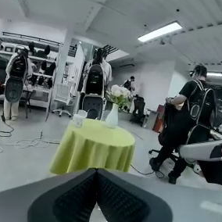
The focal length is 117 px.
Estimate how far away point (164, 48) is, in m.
3.25
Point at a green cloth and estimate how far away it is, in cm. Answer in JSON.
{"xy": [94, 146], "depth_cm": 64.2}
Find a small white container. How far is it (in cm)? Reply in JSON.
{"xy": [80, 120], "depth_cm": 75.9}
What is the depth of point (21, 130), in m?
1.81
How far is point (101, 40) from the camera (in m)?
3.56
